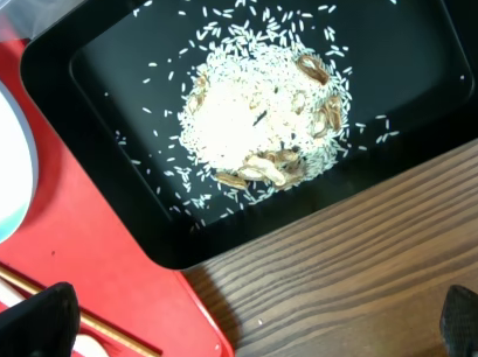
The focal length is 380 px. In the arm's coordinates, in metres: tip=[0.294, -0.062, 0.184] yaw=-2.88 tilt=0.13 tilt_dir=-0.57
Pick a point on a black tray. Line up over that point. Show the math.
Black tray: pixel (435, 77)
Going straight down, the gripper lands at: (283, 128)
Gap right in the image ≈ 0.100 m
Gap up in the image ≈ 0.037 m
Image right, in the arm's axes = (cos(yaw), sin(yaw)) = (cos(-2.88), sin(-2.88)) = (-0.966, -0.259)
Image up, in the arm's axes = (-sin(yaw), cos(yaw)) = (0.259, -0.966)
Move = gap right · image right + gap up · image up = 0.100 · (-0.966, -0.259) + 0.037 · (0.259, -0.966) = (-0.087, -0.062) m
Goal = tip + move = (0.294, -0.062) + (-0.087, -0.062) = (0.207, -0.124) m
Length of the move = √((-0.087)² + (-0.062)²) = 0.107 m
Lined up to begin with (within 0.02 m)? 0.107 ≥ 0.02, so no
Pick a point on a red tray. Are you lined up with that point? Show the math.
Red tray: pixel (71, 245)
Going straight down, the gripper lands at: (283, 128)
Gap right in the image ≈ -0.185 m
Gap up in the image ≈ -0.115 m
Image right, in the arm's axes = (cos(yaw), sin(yaw)) = (cos(-2.88), sin(-2.88)) = (-0.966, -0.259)
Image up, in the arm's axes = (-sin(yaw), cos(yaw)) = (0.259, -0.966)
Move = gap right · image right + gap up · image up = -0.185 · (-0.966, -0.259) + (-0.115) · (0.259, -0.966) = (0.149, 0.159) m
Goal = tip + move = (0.294, -0.062) + (0.149, 0.159) = (0.443, 0.097) m
Length of the move = √(0.149² + 0.159²) = 0.218 m
Lined up (within 0.02 m)? 0.218 ≥ 0.02, so no
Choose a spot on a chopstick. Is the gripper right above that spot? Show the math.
Chopstick: pixel (90, 321)
Going straight down, the gripper lands at: (283, 128)
Gap right in the image ≈ -0.179 m
Gap up in the image ≈ -0.195 m
Image right, in the arm's axes = (cos(yaw), sin(yaw)) = (cos(-2.88), sin(-2.88)) = (-0.966, -0.259)
Image up, in the arm's axes = (-sin(yaw), cos(yaw)) = (0.259, -0.966)
Move = gap right · image right + gap up · image up = -0.179 · (-0.966, -0.259) + (-0.195) · (0.259, -0.966) = (0.122, 0.235) m
Goal = tip + move = (0.294, -0.062) + (0.122, 0.235) = (0.416, 0.173) m
Length of the move = √(0.122² + 0.235²) = 0.265 m
Lined up (within 0.02 m)? 0.265 ≥ 0.02, so no
